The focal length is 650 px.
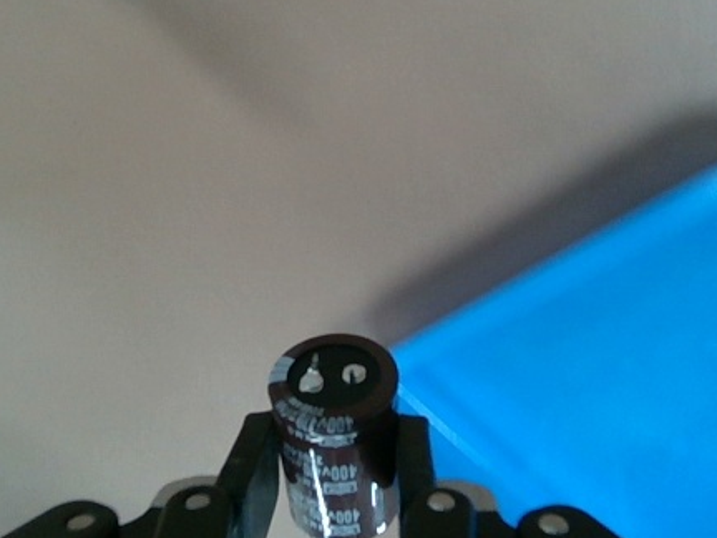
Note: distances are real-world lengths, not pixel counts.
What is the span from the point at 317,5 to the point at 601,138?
5.23 inches

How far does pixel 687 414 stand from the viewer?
35.6 centimetres

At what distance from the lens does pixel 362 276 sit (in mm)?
343

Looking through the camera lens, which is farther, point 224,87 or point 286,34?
point 224,87

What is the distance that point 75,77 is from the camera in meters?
0.30

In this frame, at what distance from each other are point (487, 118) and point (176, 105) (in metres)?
0.14

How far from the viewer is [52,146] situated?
33.3cm

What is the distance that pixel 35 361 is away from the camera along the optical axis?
17.57 inches

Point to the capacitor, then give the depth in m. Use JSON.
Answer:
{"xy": [332, 437], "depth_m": 0.138}

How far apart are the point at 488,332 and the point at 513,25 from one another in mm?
163

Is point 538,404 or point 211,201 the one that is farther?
point 538,404

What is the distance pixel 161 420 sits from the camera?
458mm

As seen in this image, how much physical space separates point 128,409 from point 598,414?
0.31m

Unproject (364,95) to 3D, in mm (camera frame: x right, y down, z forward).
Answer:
(3, -77, 281)

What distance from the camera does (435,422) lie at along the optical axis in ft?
1.30

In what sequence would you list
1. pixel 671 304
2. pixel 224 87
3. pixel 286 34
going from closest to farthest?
pixel 286 34
pixel 224 87
pixel 671 304

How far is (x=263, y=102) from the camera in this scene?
0.29 m

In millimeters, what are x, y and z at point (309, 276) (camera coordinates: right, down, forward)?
(-26, 4, 351)
